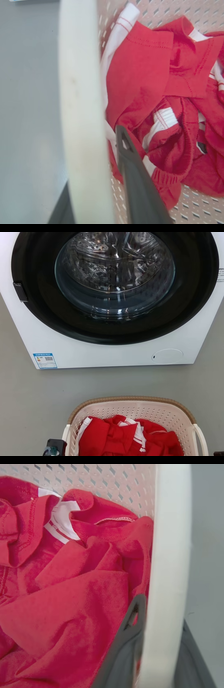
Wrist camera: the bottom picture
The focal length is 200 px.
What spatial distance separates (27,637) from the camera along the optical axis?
6.56 inches

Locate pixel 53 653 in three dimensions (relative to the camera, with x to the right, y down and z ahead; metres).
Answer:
(-0.042, 0.057, 0.156)

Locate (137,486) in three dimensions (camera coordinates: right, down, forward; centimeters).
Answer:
(2.2, -7.9, 18.0)

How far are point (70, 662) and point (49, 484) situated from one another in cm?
16.3

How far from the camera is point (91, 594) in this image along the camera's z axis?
0.152 meters

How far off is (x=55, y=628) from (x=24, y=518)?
0.109m

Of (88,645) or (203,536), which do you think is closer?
(88,645)

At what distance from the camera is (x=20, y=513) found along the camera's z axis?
20.5 cm

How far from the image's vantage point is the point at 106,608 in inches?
6.15

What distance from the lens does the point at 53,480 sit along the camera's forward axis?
20.6 cm

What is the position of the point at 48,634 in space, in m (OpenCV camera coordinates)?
(-0.046, 0.043, 0.158)

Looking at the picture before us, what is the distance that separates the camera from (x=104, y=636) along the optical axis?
15.4 cm

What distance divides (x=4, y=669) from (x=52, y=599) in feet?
0.325

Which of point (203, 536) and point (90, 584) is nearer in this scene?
point (90, 584)

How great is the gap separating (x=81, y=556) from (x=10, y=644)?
0.119 metres

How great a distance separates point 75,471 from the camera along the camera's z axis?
0.197m

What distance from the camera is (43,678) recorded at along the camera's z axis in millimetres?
169

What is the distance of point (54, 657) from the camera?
15.6cm

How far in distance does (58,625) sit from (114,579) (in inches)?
2.07

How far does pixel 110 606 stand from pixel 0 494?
15.2 cm
